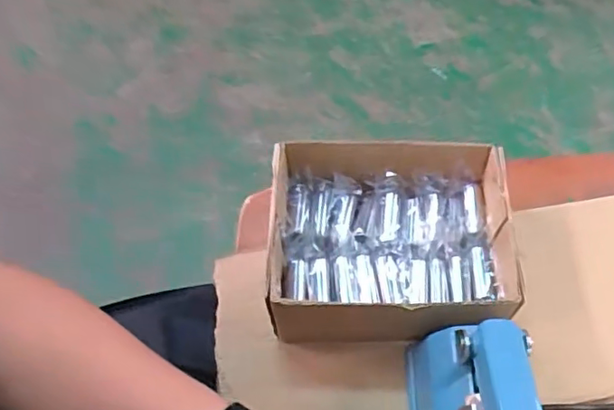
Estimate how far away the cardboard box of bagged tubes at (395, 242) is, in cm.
46.6
